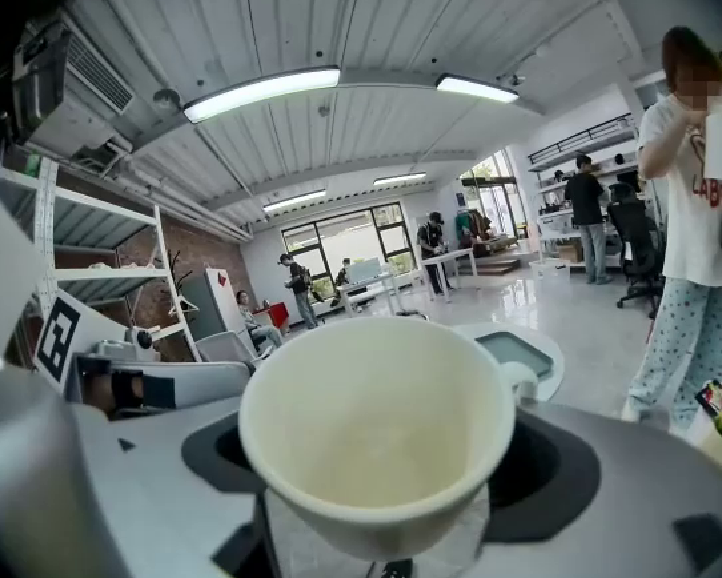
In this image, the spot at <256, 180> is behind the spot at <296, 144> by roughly 0.54 metres.
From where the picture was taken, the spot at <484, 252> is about 4.95 metres away.
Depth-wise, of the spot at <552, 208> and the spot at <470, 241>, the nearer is the spot at <552, 208>.
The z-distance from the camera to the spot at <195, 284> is 1.97 metres.
